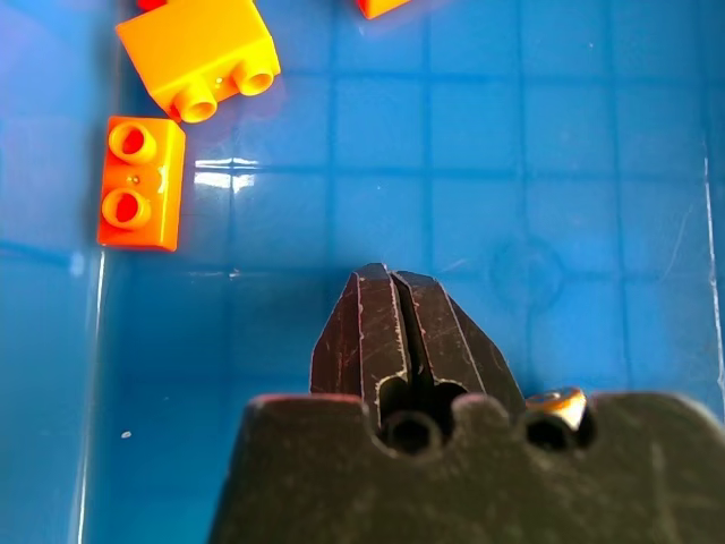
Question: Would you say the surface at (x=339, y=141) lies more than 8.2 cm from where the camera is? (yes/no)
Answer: Yes.

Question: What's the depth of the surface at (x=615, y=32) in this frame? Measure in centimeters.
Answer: Around 13.5 cm.

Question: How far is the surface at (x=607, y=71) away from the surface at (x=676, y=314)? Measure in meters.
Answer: Around 0.075 m.

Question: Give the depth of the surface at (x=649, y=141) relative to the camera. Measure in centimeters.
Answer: Around 13.1 cm.

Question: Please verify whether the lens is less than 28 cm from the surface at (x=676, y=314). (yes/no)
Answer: Yes.

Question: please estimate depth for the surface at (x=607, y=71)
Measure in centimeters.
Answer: Around 13.3 cm.

